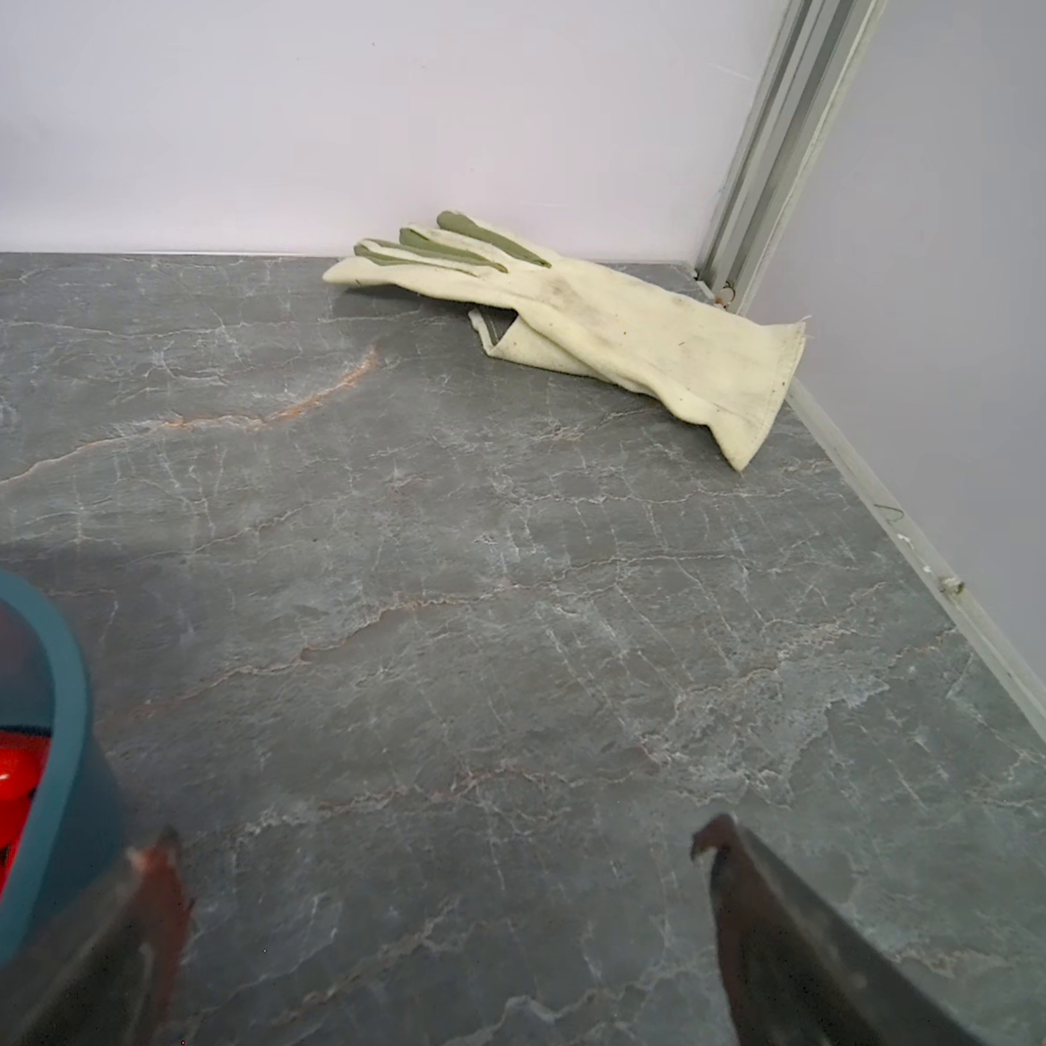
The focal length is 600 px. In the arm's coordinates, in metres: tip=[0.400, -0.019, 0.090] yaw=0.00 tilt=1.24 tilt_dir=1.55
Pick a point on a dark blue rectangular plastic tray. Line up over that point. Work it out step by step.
Dark blue rectangular plastic tray: at (71, 670)
Going straight down, the gripper lands at: (430, 971)
Offset right in the image ≈ -0.077 m
Offset up in the image ≈ 0.036 m
Image right, in the arm's axes = (cos(yaw), sin(yaw)) = (cos(0.00), sin(0.00)) = (1.000, 0.000)
Image up, in the arm's axes = (-sin(yaw), cos(yaw)) = (0.000, 1.000)
Move = offset right * image right + offset up * image up = -0.077 * (1.000, 0.000) + 0.036 * (0.000, 1.000) = (-0.077, 0.036) m
Target = tip + move = (0.400, -0.019) + (-0.077, 0.036) = (0.323, 0.017) m
Length of the move = sqrt((-0.077)^2 + 0.036^2) = 0.085 m
Lined up already (within 0.02 m)? 0.085 >= 0.02, so no
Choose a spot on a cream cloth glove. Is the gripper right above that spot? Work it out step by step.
Cream cloth glove: at (601, 325)
Going straight down, the gripper lands at: (430, 971)
Offset right in the image ≈ 0.081 m
Offset up in the image ≈ 0.250 m
Image right, in the arm's axes = (cos(yaw), sin(yaw)) = (cos(0.00), sin(0.00)) = (1.000, 0.000)
Image up, in the arm's axes = (-sin(yaw), cos(yaw)) = (0.000, 1.000)
Move = offset right * image right + offset up * image up = 0.081 * (1.000, 0.000) + 0.250 * (0.000, 1.000) = (0.081, 0.250) m
Target = tip + move = (0.400, -0.019) + (0.081, 0.250) = (0.481, 0.231) m
Length of the move = sqrt(0.081^2 + 0.250^2) = 0.263 m
Lined up (within 0.02 m)? 0.263 >= 0.02, so no
